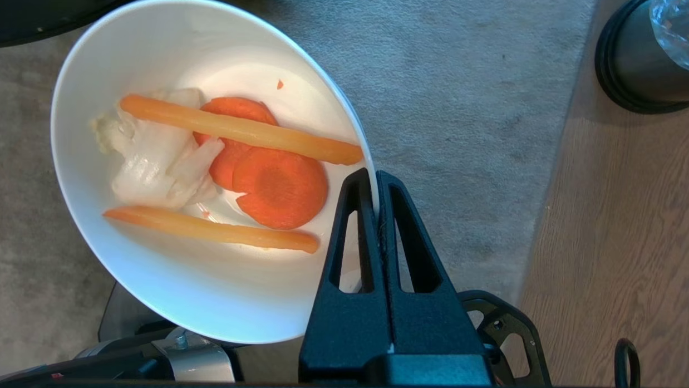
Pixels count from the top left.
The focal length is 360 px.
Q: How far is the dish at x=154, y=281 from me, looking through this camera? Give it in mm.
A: 145 millimeters
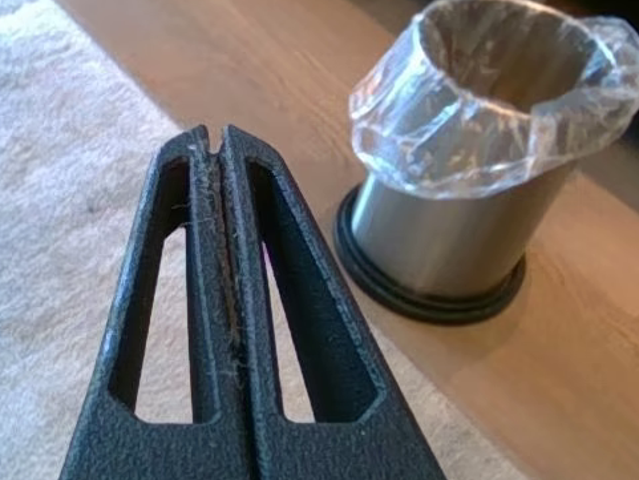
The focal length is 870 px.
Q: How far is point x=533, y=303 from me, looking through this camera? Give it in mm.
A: 1105 millimeters
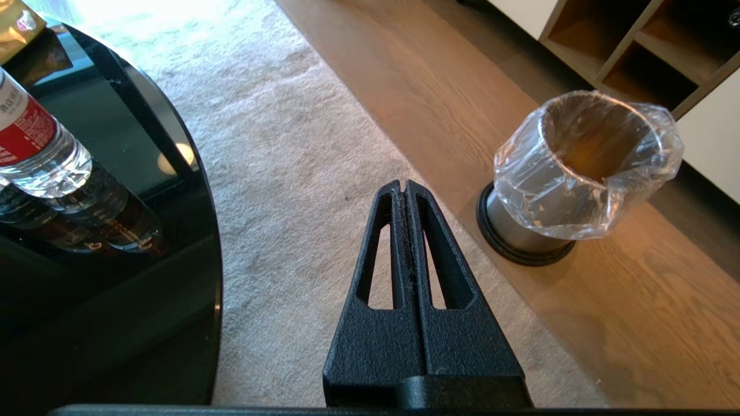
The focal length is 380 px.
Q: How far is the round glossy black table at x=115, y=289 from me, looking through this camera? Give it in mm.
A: 306 millimeters
